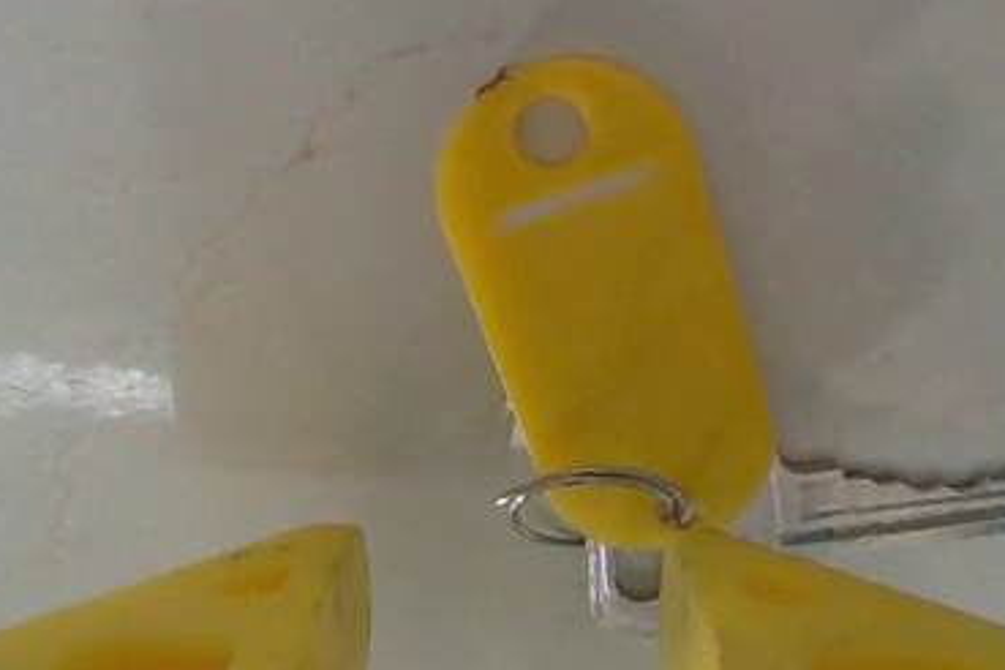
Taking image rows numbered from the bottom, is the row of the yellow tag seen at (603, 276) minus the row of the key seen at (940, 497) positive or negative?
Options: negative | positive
positive
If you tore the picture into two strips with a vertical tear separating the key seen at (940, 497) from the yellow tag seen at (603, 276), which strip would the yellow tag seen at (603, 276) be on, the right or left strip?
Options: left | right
left
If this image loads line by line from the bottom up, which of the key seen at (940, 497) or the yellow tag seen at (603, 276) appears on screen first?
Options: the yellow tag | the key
the key
